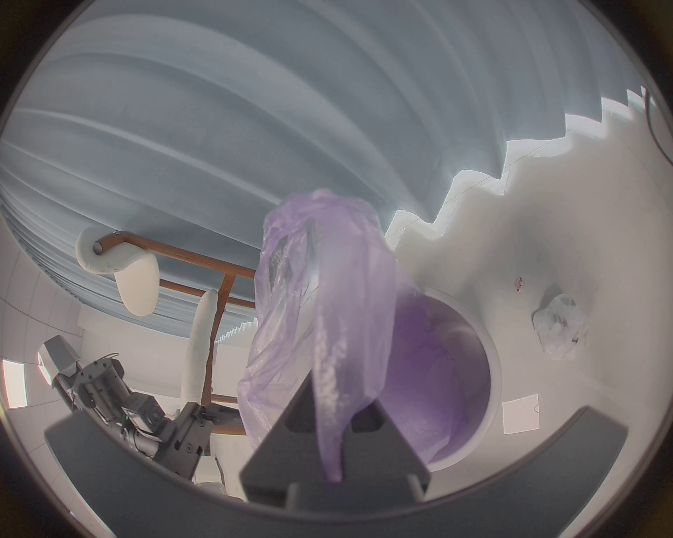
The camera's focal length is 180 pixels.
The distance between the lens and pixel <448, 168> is 15.1in.
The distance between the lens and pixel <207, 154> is 10.2in.
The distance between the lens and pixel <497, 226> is 12.8in.
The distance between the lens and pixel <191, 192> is 13.5in.
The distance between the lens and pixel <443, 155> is 14.1in.
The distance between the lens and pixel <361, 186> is 17.3in.
